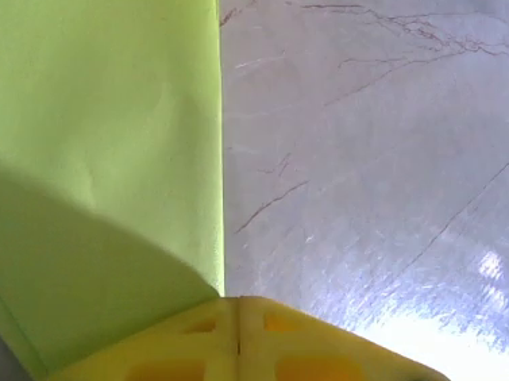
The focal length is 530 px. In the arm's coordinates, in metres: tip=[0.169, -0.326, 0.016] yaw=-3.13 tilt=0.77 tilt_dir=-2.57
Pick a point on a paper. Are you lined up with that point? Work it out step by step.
Paper: at (19, 3)
Where the gripper would land if lowered vertically: (224, 321)
Offset right in the image ≈ -0.034 m
Offset up in the image ≈ 0.053 m
Image right, in the arm's axes = (cos(yaw), sin(yaw)) = (cos(-3.13), sin(-3.13)) = (-1.000, -0.012)
Image up, in the arm's axes = (-sin(yaw), cos(yaw)) = (0.012, -1.000)
Move = offset right × image right + offset up × image up = -0.034 × (-1.000, -0.012) + 0.053 × (0.012, -1.000) = (0.035, -0.053) m
Goal = tip + move = (0.169, -0.326) + (0.035, -0.053) = (0.204, -0.379) m
Distance to move = √(0.035² + (-0.053)²) = 0.064 m
Lined up (within 0.02 m)? 0.064 ≥ 0.02, so no
